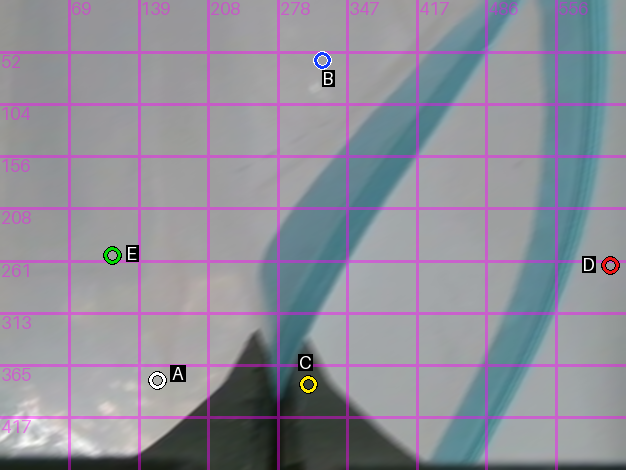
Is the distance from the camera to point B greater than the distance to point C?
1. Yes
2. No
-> 1
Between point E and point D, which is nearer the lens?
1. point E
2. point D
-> 1
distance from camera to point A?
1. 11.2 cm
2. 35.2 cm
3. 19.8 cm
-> 2
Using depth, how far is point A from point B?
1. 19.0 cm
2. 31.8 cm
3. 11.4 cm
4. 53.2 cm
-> 1
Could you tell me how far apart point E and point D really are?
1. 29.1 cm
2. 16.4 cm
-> 1
